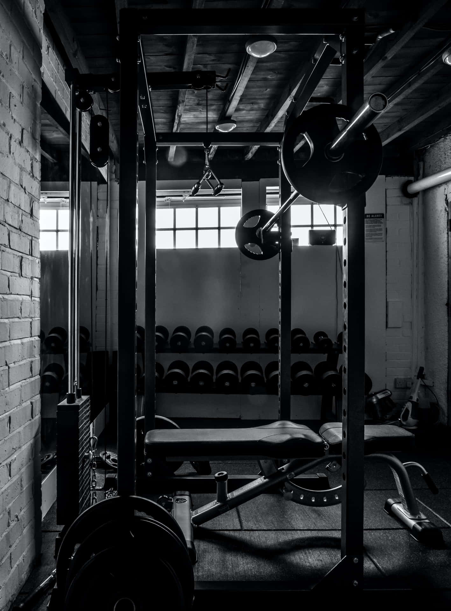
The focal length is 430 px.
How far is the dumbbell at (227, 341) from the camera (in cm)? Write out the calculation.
Edge pixels: (227, 327), (227, 351)
Physical size ≈ 22.7 cm
Size in pixels = 351 - 327 = 24 px
Depth = focal length * physical size / size in pixels = 430 * 22.7 / 24 = 406.7 cm
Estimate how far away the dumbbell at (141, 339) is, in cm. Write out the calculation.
Edge pixels: (140, 325), (140, 352)
Physical size ≈ 24.5 cm
Size in pixels = 352 - 325 = 27 px
Depth = focal length * physical size / size in pixels = 430 * 24.5 / 27 = 390.2 cm
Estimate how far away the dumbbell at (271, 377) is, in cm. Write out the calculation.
Edge pixels: (272, 361), (272, 394)
Physical size ≈ 29.6 cm
Size in pixels = 394 - 361 = 33 px
Depth = focal length * physical size / size in pixels = 430 * 29.6 / 33 = 385.7 cm
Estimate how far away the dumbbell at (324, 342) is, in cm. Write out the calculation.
Edge pixels: (323, 331), (323, 353)
Physical size ≈ 20.4 cm
Size in pixels = 353 - 331 = 22 px
Depth = focal length * physical size / size in pixels = 430 * 20.4 / 22 = 398.7 cm
